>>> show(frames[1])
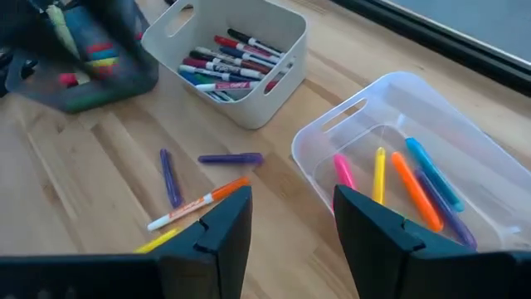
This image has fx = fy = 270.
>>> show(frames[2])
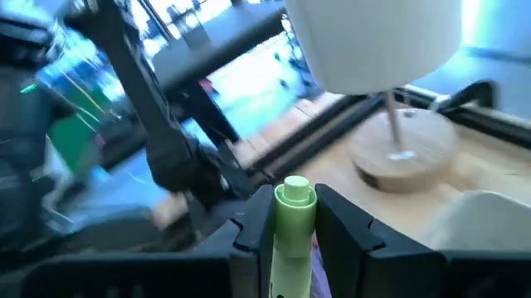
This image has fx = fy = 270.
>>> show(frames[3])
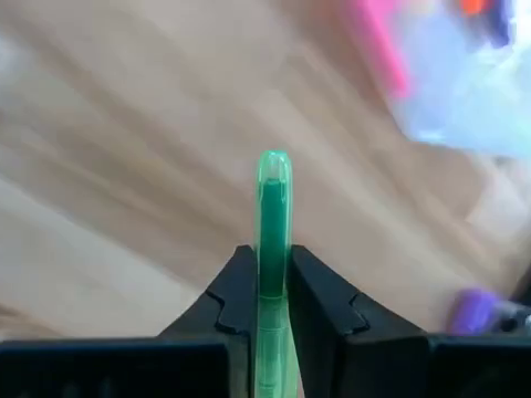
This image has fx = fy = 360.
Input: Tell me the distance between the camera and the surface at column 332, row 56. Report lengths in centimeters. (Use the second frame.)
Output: 23.8 cm
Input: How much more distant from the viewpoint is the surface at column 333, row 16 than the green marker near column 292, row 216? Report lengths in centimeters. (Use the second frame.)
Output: 12.4 cm
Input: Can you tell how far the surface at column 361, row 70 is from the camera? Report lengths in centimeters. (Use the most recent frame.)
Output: 20.1 cm
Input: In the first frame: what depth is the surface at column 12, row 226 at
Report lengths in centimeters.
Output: 38.1 cm
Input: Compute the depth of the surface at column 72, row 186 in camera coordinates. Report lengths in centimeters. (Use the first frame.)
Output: 38.6 cm
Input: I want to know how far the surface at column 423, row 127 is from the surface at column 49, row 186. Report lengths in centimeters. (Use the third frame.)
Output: 20.7 cm
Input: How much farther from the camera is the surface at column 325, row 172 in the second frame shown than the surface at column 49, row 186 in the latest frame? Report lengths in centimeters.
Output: 29.1 cm
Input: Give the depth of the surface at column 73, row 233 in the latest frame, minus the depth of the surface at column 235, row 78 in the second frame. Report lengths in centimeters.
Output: -303.0 cm
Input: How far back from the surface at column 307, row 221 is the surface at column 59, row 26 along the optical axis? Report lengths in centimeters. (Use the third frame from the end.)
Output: 10.2 cm
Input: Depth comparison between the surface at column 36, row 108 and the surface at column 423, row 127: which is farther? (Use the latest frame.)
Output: The surface at column 423, row 127
